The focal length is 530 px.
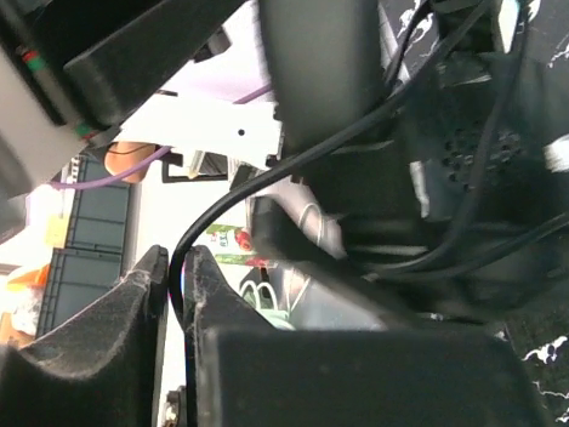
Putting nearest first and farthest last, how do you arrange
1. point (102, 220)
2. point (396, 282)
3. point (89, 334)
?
1. point (89, 334)
2. point (396, 282)
3. point (102, 220)

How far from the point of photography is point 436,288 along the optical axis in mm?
167

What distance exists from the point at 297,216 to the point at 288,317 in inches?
27.40

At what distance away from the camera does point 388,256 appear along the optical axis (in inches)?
5.97

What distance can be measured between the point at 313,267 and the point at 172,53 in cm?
7.3

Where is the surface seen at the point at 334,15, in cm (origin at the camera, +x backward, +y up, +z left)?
(-12.2, 4.6, -1.1)

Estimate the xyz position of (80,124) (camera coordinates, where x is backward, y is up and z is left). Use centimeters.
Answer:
(-14.7, 2.6, 6.0)

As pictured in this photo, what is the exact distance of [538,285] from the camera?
0.175 m

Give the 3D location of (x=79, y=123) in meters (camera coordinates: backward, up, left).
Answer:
(-0.147, 0.027, 0.060)

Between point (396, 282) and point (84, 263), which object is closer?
point (396, 282)

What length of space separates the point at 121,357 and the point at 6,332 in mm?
2542

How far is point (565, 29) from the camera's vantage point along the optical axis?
1.328 ft

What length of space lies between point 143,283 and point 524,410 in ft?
0.283

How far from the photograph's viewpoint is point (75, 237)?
2450 mm

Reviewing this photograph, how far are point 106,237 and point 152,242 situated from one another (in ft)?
0.752

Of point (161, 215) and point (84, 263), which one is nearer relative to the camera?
point (84, 263)

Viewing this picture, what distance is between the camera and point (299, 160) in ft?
0.445

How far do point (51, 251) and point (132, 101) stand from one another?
2.517 meters

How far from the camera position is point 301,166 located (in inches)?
5.32

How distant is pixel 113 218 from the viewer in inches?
101.88

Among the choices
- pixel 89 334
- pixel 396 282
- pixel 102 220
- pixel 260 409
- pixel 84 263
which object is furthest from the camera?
pixel 102 220

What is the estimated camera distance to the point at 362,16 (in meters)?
0.120

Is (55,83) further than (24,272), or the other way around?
(24,272)
